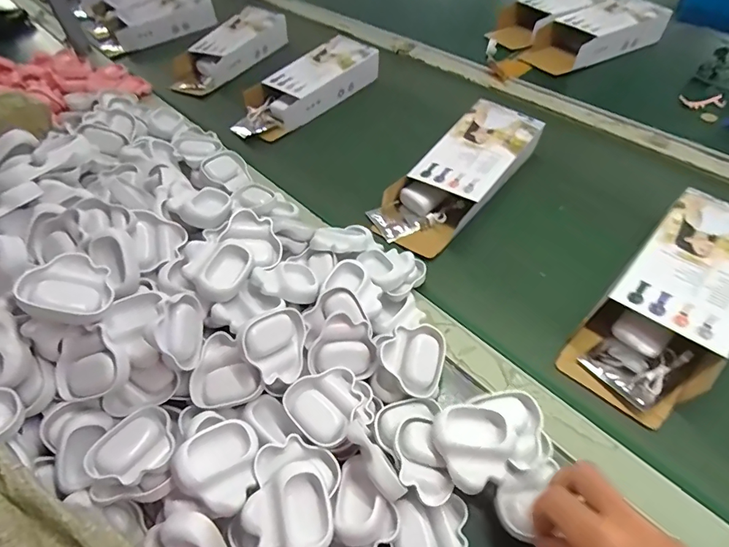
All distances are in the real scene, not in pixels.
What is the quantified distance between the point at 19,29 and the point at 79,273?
104.7cm

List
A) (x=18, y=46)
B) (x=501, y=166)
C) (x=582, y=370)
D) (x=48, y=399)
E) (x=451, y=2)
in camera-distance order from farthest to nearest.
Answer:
(x=451, y=2) → (x=18, y=46) → (x=501, y=166) → (x=582, y=370) → (x=48, y=399)

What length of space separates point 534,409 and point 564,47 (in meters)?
0.69

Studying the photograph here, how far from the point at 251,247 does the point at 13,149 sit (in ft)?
0.94

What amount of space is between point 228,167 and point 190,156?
49 millimetres

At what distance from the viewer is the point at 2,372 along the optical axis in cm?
31.1

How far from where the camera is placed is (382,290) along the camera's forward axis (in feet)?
1.46

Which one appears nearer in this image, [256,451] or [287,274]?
[256,451]

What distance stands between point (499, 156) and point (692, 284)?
0.793 feet

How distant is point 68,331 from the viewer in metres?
0.34

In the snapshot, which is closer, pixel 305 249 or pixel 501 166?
pixel 305 249

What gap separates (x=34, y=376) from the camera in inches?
13.38

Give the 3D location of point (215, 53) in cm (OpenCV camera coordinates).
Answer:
(-26.7, -39.3, 76.2)

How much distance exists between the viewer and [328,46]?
72.2 centimetres

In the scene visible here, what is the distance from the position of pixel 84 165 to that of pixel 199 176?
12.4cm

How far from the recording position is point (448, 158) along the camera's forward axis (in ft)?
1.75

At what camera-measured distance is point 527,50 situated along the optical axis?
0.76 m

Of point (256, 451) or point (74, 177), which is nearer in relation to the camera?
point (256, 451)

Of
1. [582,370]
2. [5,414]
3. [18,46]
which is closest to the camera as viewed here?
[5,414]

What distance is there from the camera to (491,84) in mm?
716

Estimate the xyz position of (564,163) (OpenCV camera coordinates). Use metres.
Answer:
(0.270, -0.149, 0.585)

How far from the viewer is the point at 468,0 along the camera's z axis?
6.677 feet

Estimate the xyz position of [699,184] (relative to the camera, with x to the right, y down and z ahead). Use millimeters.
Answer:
(428, -114, 557)
